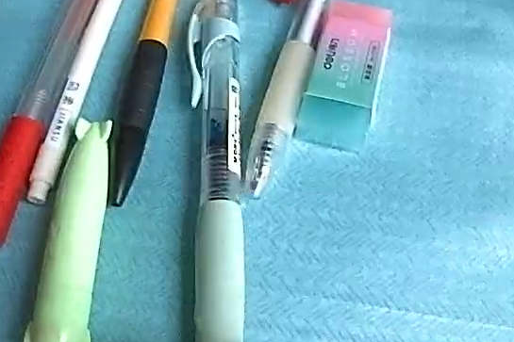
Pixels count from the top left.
The width across the eraser works out to 2 cm.
